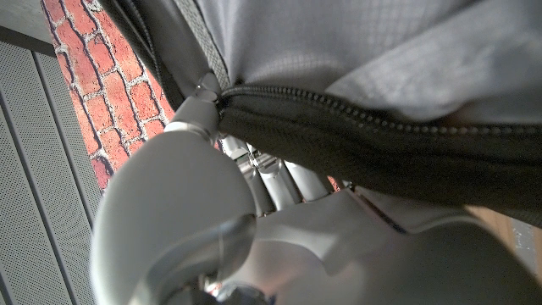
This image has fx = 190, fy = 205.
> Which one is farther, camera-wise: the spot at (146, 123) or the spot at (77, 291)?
The spot at (77, 291).
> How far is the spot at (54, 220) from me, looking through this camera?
100.5 centimetres.
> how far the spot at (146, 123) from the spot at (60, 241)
103.4 centimetres.
